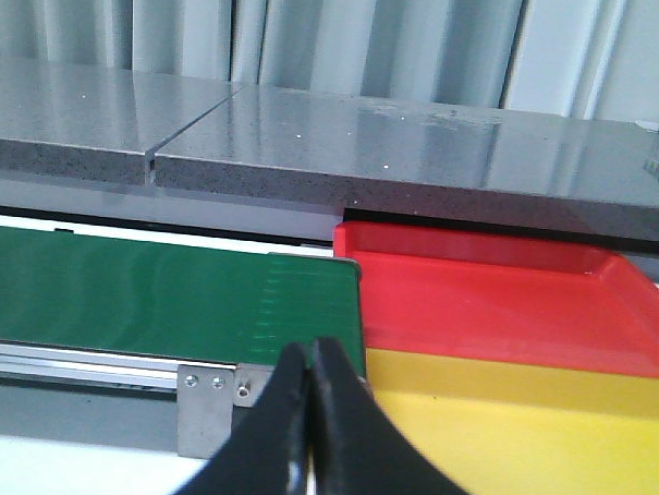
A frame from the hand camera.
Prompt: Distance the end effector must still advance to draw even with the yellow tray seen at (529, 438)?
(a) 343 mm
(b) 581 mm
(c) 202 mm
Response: c

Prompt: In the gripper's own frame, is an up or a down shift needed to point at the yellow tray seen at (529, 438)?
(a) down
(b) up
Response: a

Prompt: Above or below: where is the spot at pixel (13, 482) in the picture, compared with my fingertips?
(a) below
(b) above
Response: a

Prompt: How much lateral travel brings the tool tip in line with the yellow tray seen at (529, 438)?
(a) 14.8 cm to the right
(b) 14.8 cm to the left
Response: a

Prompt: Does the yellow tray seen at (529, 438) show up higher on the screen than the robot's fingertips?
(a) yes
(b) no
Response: b

